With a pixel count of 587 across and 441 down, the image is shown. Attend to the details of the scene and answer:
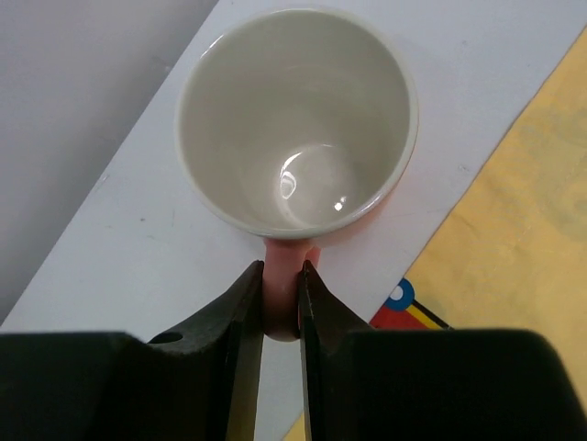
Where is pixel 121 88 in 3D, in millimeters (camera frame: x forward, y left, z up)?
(310, 150, 116)

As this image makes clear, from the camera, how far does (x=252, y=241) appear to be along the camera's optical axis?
23.6cm

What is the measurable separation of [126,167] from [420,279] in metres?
0.253

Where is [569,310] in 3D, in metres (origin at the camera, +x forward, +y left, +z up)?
(0.157, -0.120, -0.038)

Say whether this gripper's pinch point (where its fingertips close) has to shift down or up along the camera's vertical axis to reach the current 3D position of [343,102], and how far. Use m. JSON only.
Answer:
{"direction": "up", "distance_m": 0.071}

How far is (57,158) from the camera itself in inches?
12.08

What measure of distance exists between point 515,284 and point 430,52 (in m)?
0.138

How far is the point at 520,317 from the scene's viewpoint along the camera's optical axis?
165 mm

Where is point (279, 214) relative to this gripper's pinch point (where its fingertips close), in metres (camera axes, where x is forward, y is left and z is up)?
(0.045, 0.003, 0.024)

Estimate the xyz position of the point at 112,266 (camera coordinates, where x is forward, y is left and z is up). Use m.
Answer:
(0.288, 0.146, -0.035)

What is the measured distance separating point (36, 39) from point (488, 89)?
0.298 m

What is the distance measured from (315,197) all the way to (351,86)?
64 mm

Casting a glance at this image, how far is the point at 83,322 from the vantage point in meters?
0.289

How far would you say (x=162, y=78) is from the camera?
1.075 feet

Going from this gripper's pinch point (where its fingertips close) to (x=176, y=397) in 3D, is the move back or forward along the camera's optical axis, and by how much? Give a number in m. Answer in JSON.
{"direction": "back", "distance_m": 0.101}

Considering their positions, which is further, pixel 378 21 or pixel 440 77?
pixel 378 21

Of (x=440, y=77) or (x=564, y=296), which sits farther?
(x=440, y=77)

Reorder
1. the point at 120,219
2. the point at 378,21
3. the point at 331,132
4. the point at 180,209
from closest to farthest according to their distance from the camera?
the point at 331,132 < the point at 378,21 < the point at 180,209 < the point at 120,219

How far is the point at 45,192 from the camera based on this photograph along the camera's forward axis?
12.42 inches

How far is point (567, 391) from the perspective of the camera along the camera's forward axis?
3.1 centimetres

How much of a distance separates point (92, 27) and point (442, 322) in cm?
31.4

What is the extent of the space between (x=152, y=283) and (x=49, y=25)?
0.645 feet

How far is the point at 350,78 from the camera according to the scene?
143 millimetres

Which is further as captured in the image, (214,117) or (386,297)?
(386,297)

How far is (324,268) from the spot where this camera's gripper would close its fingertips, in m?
0.066

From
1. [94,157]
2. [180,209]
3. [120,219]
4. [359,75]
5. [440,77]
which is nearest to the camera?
[359,75]

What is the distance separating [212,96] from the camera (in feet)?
0.450
